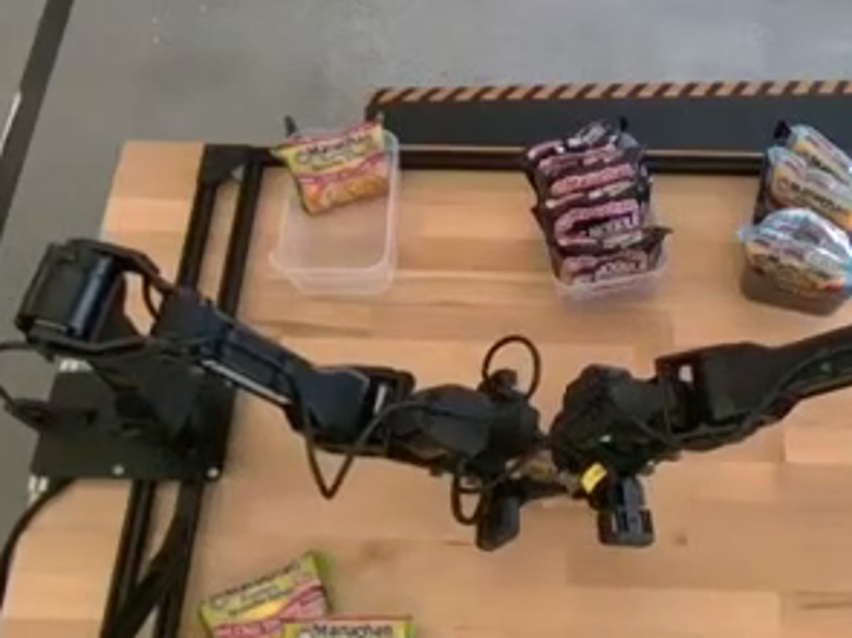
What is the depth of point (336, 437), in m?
0.822
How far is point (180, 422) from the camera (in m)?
0.927
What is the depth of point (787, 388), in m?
0.739
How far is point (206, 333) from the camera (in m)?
0.713
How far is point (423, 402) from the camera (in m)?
0.793
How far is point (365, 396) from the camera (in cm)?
84.0
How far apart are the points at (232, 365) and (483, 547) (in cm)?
30.5
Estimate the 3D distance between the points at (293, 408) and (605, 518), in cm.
30.0
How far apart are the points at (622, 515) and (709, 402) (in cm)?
16.3
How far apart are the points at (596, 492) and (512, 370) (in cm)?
15.6
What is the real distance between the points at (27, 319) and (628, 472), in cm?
52.0
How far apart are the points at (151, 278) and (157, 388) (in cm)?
21.6
